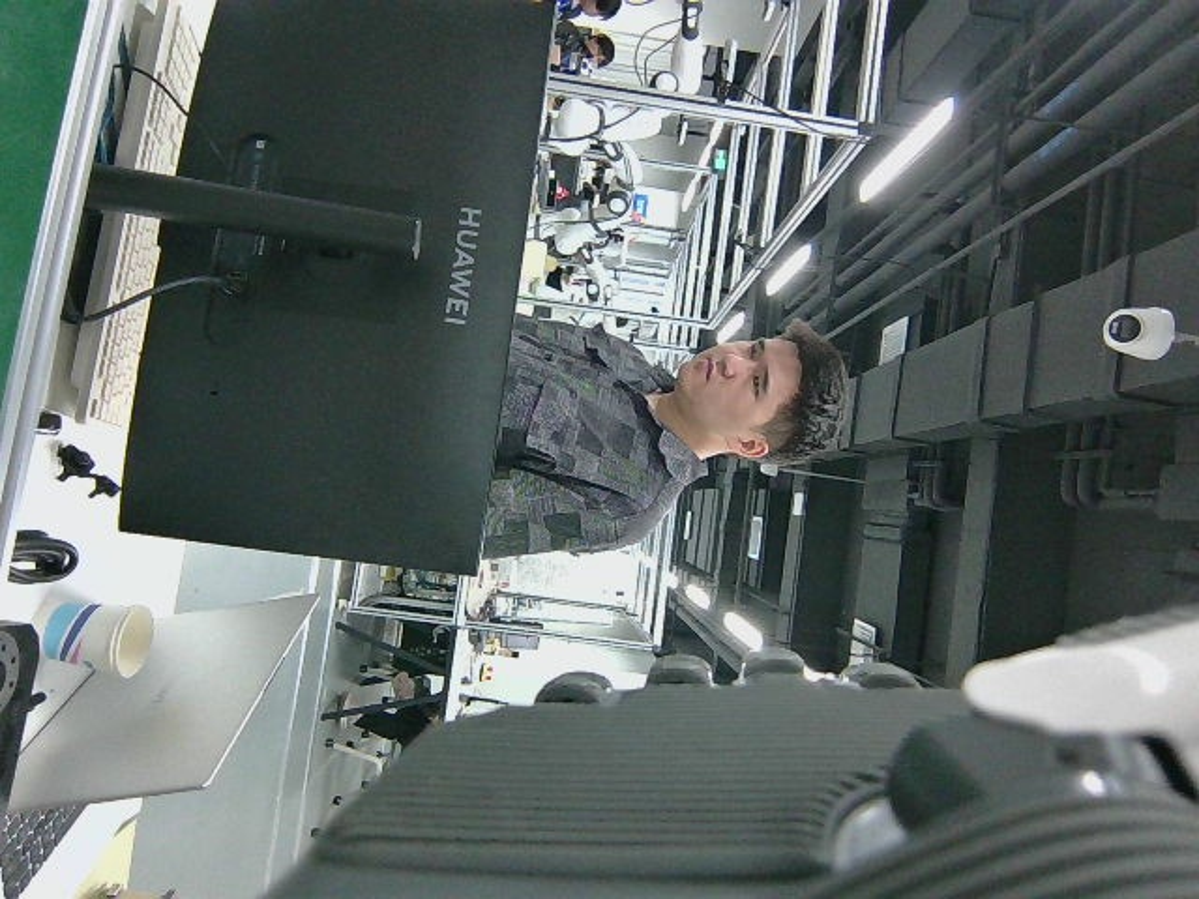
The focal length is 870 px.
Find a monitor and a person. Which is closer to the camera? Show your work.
Monitor: at (319, 281), depth ≈ 77.9 cm
Person: at (637, 429), depth ≈ 129.4 cm
Comparison: 77.9 < 129.4
Closer: monitor
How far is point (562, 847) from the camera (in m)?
0.085
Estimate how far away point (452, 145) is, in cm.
79.0
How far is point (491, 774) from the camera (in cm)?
9.8
